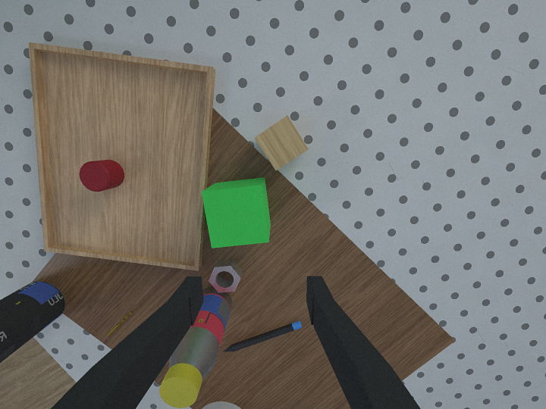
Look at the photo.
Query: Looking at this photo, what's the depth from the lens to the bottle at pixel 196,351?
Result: ~22.7 cm
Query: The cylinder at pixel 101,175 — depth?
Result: ~25.8 cm
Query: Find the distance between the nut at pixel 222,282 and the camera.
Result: ~30.7 cm
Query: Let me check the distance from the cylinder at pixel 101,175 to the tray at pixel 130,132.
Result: ~5.4 cm
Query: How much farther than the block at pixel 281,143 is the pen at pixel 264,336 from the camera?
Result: ~8.0 cm
